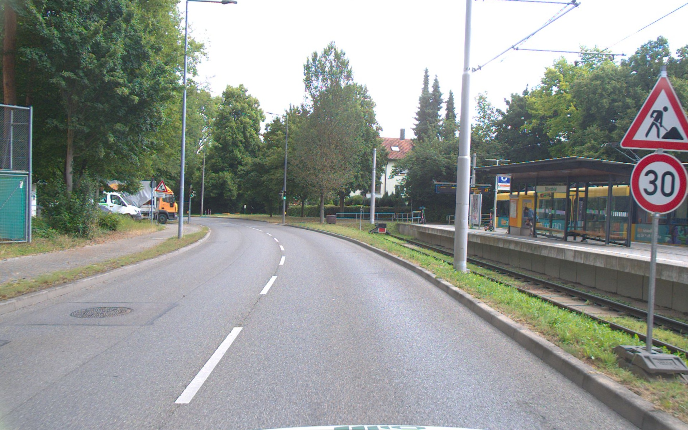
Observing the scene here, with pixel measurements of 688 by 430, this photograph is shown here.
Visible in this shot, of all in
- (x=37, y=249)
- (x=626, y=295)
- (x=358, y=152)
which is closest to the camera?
(x=626, y=295)

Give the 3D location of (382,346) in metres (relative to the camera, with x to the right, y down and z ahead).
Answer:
(0.38, 1.48, 6.69)

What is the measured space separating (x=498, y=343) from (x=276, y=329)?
284 centimetres

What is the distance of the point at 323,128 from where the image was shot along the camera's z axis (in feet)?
161

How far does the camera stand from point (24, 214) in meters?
17.8

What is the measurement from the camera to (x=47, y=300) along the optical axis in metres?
9.47

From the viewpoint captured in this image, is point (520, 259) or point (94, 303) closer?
point (94, 303)

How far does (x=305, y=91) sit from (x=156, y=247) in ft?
96.1

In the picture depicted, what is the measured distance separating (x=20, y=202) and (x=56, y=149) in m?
4.99

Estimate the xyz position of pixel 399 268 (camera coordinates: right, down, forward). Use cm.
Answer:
(136, 148, 1583)

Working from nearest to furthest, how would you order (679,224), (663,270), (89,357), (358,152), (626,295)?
(89,357) → (663,270) → (626,295) → (679,224) → (358,152)

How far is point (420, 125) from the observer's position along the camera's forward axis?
214 ft

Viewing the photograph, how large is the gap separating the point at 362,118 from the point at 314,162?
10.2 m

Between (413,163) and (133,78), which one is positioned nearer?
(133,78)

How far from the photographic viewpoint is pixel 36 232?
19.4 m

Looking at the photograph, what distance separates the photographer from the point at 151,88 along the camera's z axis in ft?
65.2

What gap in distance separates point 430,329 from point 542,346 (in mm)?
1673

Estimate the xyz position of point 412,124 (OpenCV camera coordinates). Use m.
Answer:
(7.31, -9.70, 67.43)

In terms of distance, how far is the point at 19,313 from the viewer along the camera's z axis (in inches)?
334

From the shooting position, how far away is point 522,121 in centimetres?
6088

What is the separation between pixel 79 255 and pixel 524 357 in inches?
537

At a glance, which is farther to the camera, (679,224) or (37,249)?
(679,224)

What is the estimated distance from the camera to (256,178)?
6525cm
